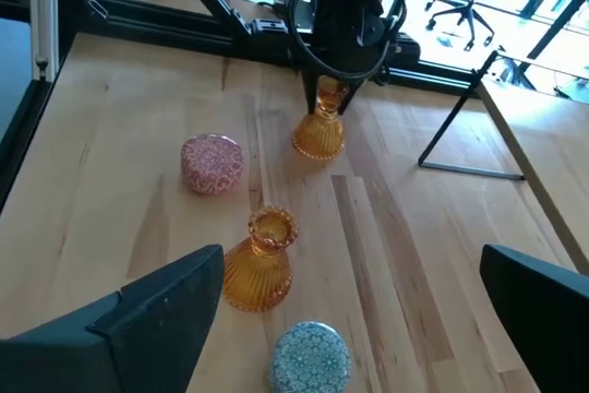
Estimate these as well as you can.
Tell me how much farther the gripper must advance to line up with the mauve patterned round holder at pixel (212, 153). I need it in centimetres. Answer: About 26.1 centimetres
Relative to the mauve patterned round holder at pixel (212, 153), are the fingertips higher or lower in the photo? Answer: Lower
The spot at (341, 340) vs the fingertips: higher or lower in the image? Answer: Lower
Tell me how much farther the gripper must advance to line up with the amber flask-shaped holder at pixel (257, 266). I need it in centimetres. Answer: About 16.1 centimetres
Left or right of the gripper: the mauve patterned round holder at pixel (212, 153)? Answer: Left
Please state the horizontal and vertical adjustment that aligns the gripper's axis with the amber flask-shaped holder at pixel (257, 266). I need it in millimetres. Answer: 68 millimetres to the left / 103 millimetres down
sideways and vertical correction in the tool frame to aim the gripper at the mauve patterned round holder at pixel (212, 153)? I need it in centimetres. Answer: 12.9 centimetres to the left / 2.9 centimetres down
